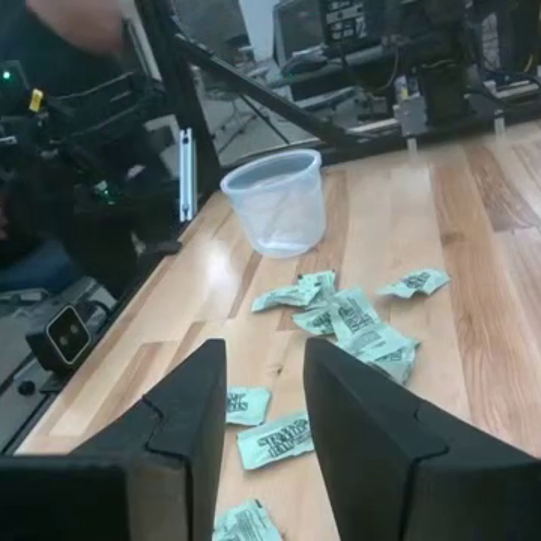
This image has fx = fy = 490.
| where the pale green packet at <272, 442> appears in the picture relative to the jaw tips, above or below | below |
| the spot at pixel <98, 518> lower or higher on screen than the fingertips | lower |
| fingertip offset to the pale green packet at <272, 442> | 2.1 cm right, 14.2 cm down and 14.3 cm forward |
